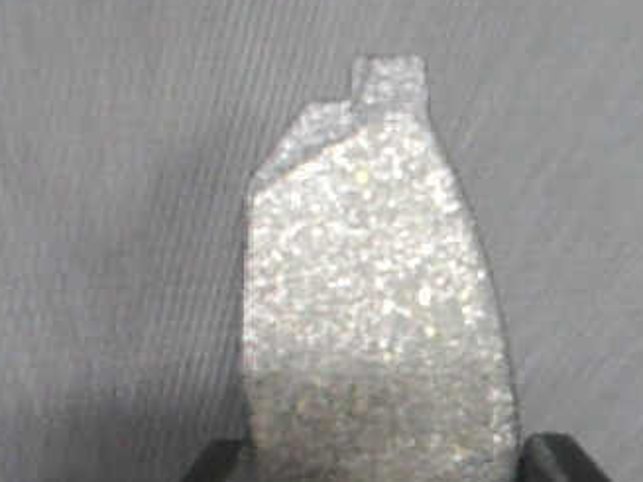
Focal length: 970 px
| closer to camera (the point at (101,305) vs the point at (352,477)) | the point at (352,477) |
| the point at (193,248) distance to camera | 0.151 metres |
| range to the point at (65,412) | 0.148 metres |
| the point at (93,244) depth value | 0.147 metres |
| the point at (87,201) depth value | 0.146 metres |
